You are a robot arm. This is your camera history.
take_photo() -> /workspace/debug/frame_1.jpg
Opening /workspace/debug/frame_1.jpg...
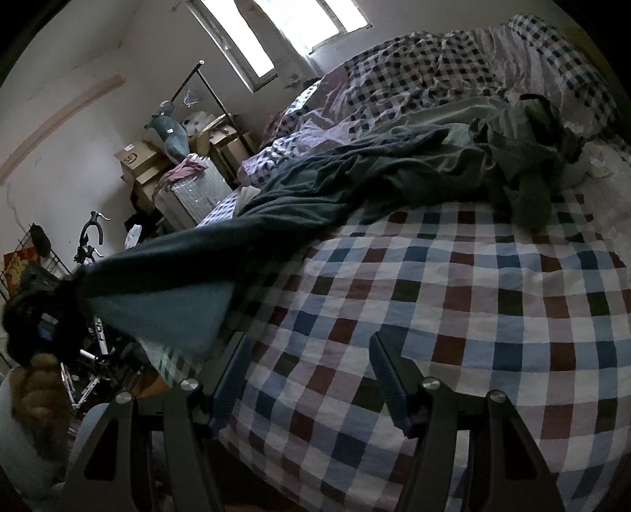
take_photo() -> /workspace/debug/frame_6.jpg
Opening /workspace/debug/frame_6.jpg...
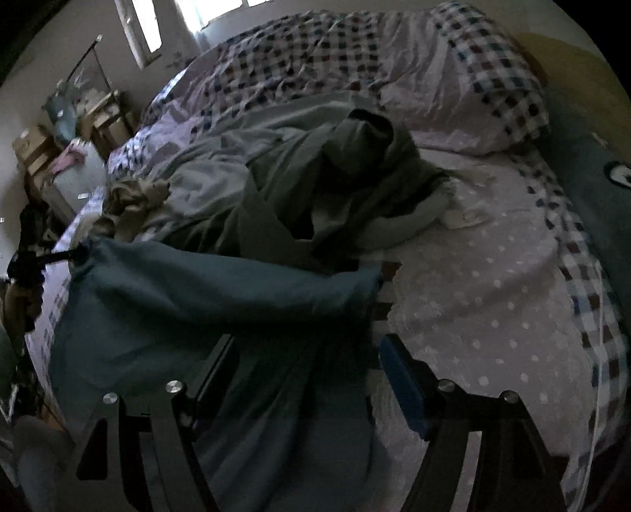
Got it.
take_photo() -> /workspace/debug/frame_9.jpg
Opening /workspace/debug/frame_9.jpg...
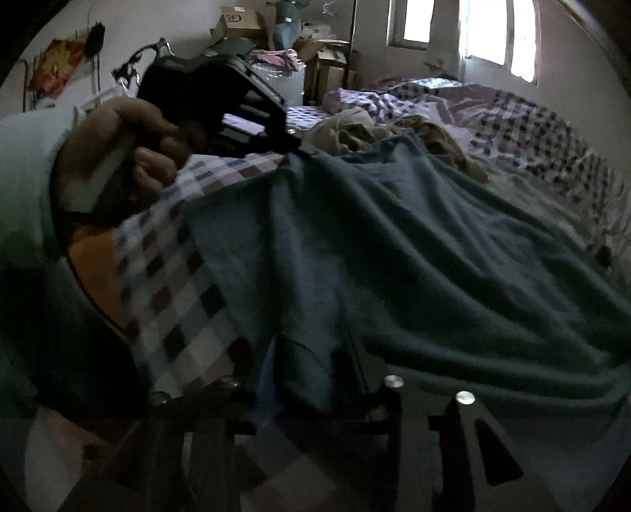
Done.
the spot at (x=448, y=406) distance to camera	0.065 m
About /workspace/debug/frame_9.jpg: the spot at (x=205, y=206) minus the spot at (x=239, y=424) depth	0.157 m
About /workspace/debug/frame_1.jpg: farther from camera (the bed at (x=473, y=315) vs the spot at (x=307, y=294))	The spot at (x=307, y=294)
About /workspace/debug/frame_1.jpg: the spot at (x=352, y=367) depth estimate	0.193 m
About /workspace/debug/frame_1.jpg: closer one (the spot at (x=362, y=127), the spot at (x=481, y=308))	The spot at (x=481, y=308)
